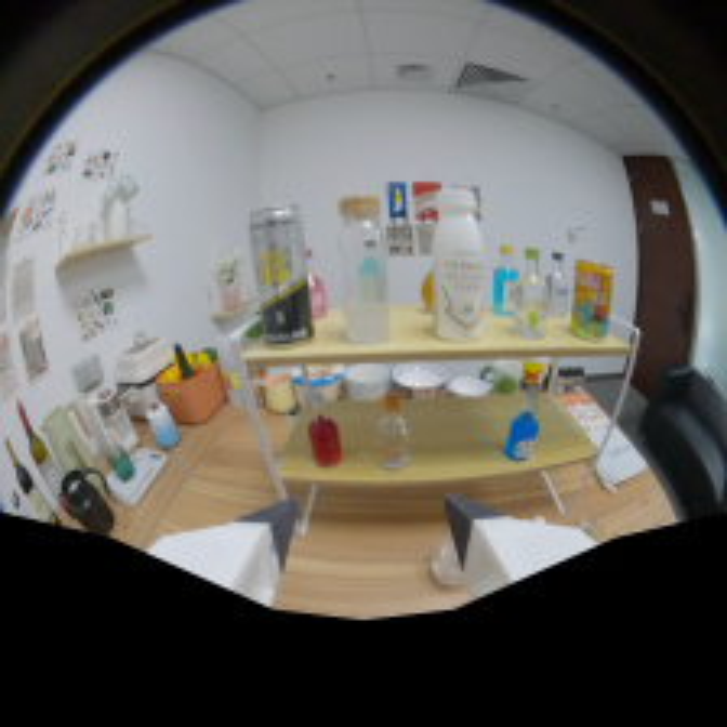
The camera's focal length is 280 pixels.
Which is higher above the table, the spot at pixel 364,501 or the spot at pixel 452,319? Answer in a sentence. The one that's higher is the spot at pixel 452,319.
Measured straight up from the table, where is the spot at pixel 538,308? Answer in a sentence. The spot at pixel 538,308 is 14.4 inches above the table.
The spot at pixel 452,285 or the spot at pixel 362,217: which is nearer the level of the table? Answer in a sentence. The one that's lower is the spot at pixel 452,285.
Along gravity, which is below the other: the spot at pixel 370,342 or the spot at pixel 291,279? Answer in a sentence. The one that's lower is the spot at pixel 370,342.
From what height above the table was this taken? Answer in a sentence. The lens's height over the table is 16.7 inches.
